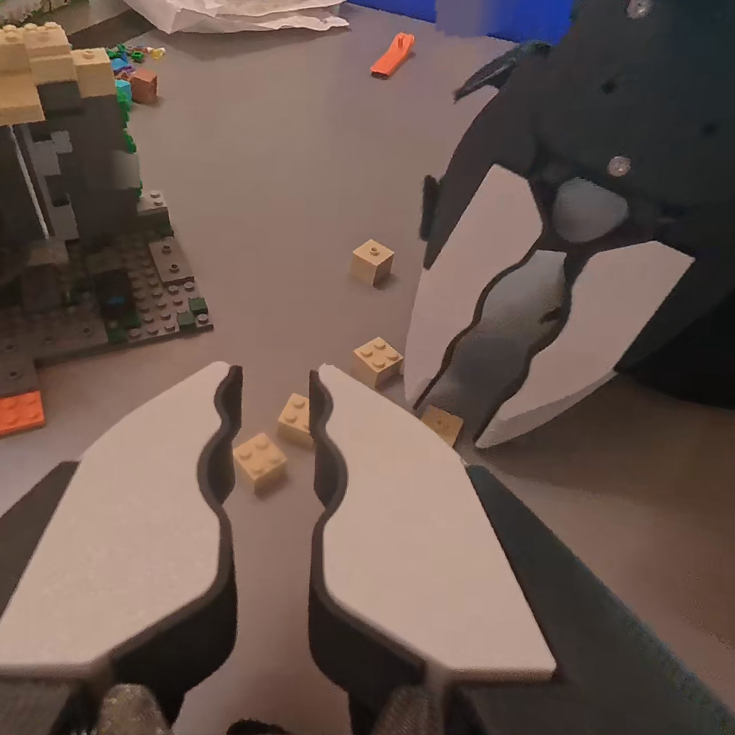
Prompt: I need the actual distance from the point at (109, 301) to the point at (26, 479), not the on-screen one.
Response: About 89 mm

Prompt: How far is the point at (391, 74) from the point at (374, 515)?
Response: About 479 mm

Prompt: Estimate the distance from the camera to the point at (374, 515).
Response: About 83 mm

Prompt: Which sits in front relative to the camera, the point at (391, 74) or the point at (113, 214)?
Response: The point at (113, 214)

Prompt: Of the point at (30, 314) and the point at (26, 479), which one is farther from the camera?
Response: The point at (30, 314)

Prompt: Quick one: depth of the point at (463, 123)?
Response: About 438 mm

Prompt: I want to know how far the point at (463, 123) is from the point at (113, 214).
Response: About 277 mm

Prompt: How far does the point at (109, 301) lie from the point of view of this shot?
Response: About 236 mm

